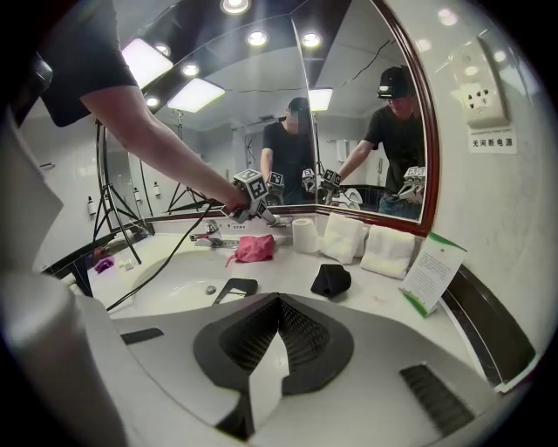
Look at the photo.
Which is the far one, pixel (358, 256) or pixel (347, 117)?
Pixel (347, 117).
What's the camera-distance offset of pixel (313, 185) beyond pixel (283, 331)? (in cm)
40.1 cm.
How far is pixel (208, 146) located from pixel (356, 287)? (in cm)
257.8 cm.
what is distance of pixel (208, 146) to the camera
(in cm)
185.2 cm.
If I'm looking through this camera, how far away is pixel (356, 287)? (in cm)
26.6 cm.
